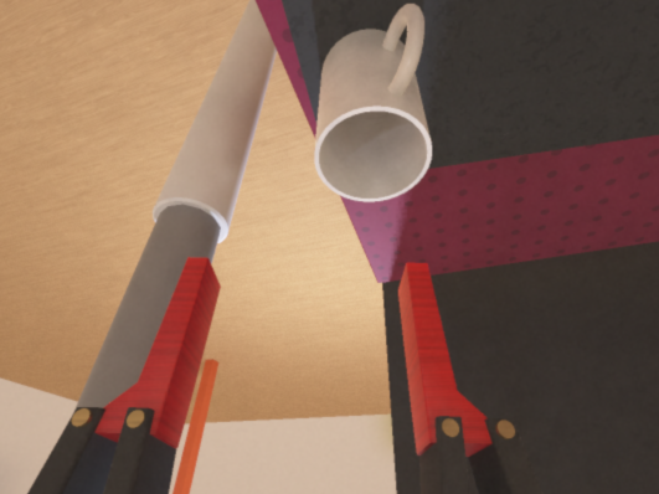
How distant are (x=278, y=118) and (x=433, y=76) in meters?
0.93

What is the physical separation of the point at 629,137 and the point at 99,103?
4.409ft

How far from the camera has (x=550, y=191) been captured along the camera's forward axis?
1.323ft

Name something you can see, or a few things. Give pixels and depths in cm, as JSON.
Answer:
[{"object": "mug", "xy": [375, 138], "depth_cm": 31.3}]

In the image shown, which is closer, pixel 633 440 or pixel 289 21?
pixel 289 21

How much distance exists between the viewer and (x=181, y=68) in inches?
40.96

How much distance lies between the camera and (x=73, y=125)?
1.21 metres

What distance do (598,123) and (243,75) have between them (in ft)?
1.63

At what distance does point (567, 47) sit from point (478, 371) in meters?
0.43

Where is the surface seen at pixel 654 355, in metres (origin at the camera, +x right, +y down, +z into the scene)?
(0.437, 0.146, 0.473)

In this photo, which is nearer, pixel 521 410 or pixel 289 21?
pixel 289 21

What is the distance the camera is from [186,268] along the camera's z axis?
13.3 centimetres

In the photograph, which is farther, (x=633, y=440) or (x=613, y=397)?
(x=613, y=397)

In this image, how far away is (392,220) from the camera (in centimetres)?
45.0

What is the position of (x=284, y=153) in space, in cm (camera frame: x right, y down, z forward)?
(-16.0, -33.5, 126.7)

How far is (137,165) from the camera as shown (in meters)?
1.33

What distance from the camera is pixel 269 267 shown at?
184.3cm

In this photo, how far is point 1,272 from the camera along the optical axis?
1.96 metres
